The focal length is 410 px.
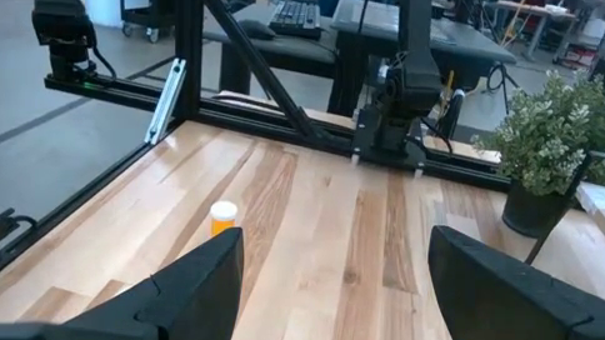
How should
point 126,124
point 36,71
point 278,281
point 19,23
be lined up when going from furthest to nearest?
point 19,23 → point 36,71 → point 126,124 → point 278,281

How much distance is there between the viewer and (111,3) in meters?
3.610

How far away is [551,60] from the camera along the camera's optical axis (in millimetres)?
4998

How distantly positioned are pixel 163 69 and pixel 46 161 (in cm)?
152.2

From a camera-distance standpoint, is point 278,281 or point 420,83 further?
point 420,83

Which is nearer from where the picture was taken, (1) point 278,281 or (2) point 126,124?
(1) point 278,281

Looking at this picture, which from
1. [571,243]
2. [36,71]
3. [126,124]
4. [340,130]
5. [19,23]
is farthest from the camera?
[19,23]

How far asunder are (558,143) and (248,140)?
0.449m

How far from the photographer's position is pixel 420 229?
0.546 meters

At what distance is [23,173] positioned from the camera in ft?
6.138

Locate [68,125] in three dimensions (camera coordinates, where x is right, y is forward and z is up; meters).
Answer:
(-1.367, 2.337, 0.259)

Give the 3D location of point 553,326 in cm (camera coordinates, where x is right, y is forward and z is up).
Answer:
(3.8, 6.1, -2.4)

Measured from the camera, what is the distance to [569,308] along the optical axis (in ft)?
0.208

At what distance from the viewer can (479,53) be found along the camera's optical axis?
38.57 inches

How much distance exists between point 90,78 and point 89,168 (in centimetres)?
142.1

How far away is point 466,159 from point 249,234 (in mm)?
441

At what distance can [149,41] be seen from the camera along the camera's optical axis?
3729 millimetres

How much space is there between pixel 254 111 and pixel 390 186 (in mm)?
292

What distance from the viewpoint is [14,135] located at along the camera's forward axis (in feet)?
7.040

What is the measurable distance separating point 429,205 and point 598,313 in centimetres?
56.2

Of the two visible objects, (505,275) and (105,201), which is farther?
(105,201)

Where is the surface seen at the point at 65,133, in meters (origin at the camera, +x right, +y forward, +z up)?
(-1.332, 2.251, 0.207)

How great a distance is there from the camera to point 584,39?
4.786 metres
